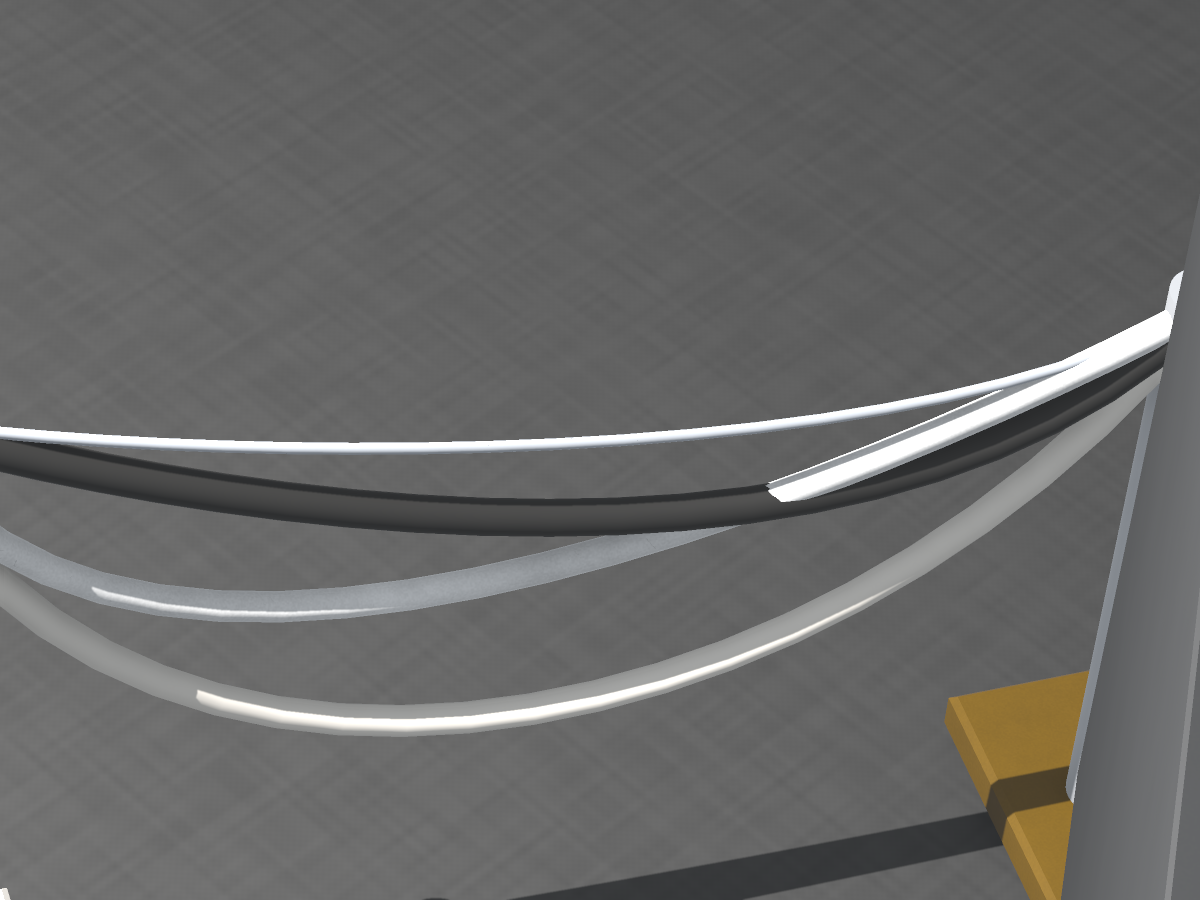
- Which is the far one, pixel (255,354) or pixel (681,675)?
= pixel (255,354)
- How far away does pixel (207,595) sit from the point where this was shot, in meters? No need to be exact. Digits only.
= 1.3
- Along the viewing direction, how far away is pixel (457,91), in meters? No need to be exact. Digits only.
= 1.7
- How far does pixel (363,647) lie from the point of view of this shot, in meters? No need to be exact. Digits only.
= 1.5
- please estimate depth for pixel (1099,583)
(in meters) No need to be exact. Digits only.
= 1.5
